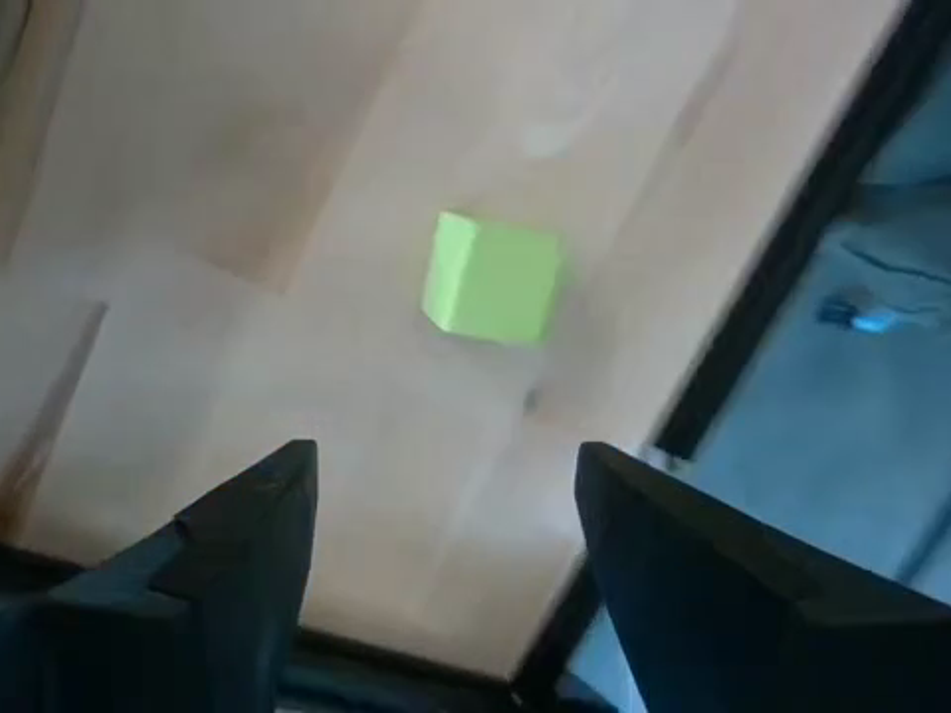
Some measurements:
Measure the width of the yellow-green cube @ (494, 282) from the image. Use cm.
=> The physical width of the yellow-green cube @ (494, 282) comes out to 3.9 cm.
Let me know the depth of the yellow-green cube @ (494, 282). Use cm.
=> The camera is separated from the yellow-green cube @ (494, 282) by 17.1 cm.
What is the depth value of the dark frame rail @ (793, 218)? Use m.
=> The distance from the camera to the dark frame rail @ (793, 218) is 0.219 m.
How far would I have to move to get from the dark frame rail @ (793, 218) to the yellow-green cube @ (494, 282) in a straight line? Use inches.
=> Between the dark frame rail @ (793, 218) and the yellow-green cube @ (494, 282), the distance is 4.9 in.
